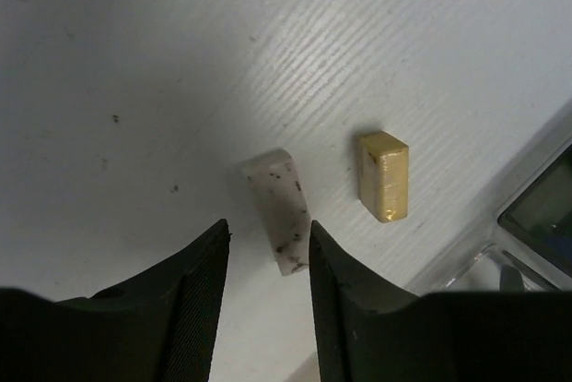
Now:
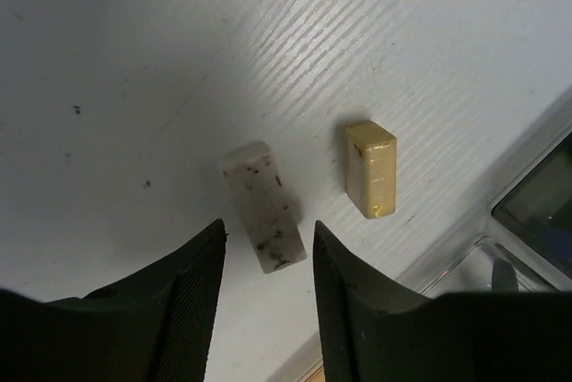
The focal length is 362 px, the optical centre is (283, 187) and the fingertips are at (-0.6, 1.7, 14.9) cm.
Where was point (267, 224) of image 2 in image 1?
[287, 228]
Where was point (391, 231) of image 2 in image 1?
[403, 237]
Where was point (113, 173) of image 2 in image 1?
[145, 178]
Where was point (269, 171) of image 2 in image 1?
[290, 176]
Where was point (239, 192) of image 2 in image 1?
[261, 196]
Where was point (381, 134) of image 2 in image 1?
[394, 142]
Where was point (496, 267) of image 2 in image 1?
[503, 273]
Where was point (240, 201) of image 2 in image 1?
[263, 205]
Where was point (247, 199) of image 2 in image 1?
[269, 203]
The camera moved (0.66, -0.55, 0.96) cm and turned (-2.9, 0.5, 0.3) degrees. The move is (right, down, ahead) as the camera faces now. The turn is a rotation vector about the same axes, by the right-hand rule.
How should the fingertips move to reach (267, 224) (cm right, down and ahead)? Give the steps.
Same point in image 1: (287, 228)
Lens distortion: small
Corrected for the turn = (287, 228) rotated by (2.9, -0.5, -0.3) degrees = (284, 210)
Disparity in x = 284 − 267 = 17 px
Pixels from centre = 284 − 283 = 1 px
Depth = (focal length × move right − pixels from centre × move ahead) ÷ disparity = (362 × 0.66 − 1 × 0.96) ÷ 17 = (238.92 − 0.96) ÷ 17 = 237.96 ÷ 17 = 14.0 cm
Right of the camera = (x − centre x) × depth ÷ focal length = (267 − 283) × 14.0 ÷ 362 = -0.6 cm
Down from the camera = (y − centre y) × depth ÷ focal length = (224 − 187) × 14.0 ÷ 362 = 1.4 cm
Offset = (right, down, depth) − fingertips = (-0.6, 1.4, 14.0) − (-0.6, 1.7, 14.9) = (0.0, -0.3, -0.9) cm
Would closing now pinch that exact spot? yes
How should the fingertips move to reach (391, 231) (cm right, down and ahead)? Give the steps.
Same point in image 1: (403, 237)
Lens distortion: small
Corrected for the turn = (403, 237) rotated by (2.9, -0.5, -0.3) degrees = (399, 218)
Disparity in y = 218 − 231 = -13 px
Pixels from centre = 218 − 187 = 31 px
Depth = (focal length × move down − pixels from centre × move ahead) ÷ disparity = (362 × (-0.55) − 31 × 0.96) ÷ (-13) = (-199.1 − 29.76) ÷ (-13) = -228.86 ÷ (-13) = 17.6 cm
Right of the camera = (x − centre x) × depth ÷ focal length = (391 − 283) × 17.6 ÷ 362 = 5.3 cm
Down from the camera = (y − centre y) × depth ÷ focal length = (231 − 187) × 17.6 ÷ 362 = 2.1 cm
Offset = (right, down, depth) − fingertips = (5.3, 2.1, 17.6) − (-0.6, 1.7, 14.9) = (5.9, 0.4, 2.7) cm
Would closing now pinch that exact spot? no
